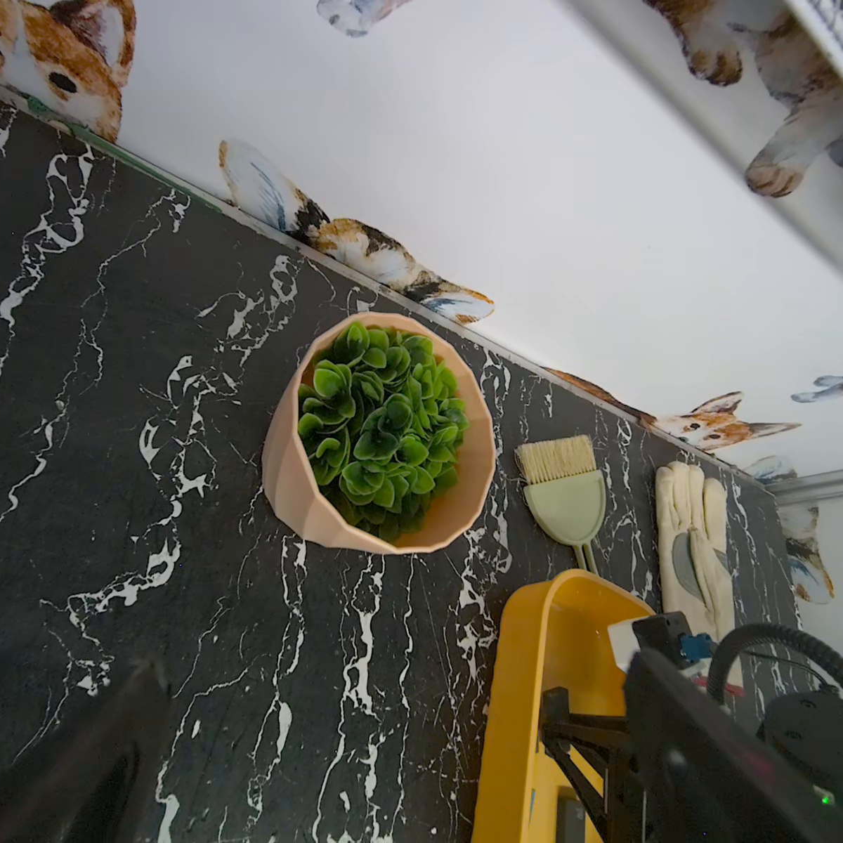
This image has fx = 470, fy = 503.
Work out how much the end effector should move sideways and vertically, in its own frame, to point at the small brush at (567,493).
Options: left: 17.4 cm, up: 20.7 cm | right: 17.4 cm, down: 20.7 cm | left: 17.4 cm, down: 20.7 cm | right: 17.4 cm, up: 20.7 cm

right: 17.4 cm, down: 20.7 cm

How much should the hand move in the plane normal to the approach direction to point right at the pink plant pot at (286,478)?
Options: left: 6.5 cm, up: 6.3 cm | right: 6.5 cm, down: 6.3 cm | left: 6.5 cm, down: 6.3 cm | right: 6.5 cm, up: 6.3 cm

left: 6.5 cm, down: 6.3 cm

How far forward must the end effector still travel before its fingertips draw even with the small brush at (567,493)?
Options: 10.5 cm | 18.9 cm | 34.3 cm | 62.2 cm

34.3 cm

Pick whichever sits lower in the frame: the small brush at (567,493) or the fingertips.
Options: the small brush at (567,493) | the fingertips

the fingertips

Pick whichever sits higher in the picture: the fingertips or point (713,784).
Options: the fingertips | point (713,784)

the fingertips

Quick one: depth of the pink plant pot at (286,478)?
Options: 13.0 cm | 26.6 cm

26.6 cm

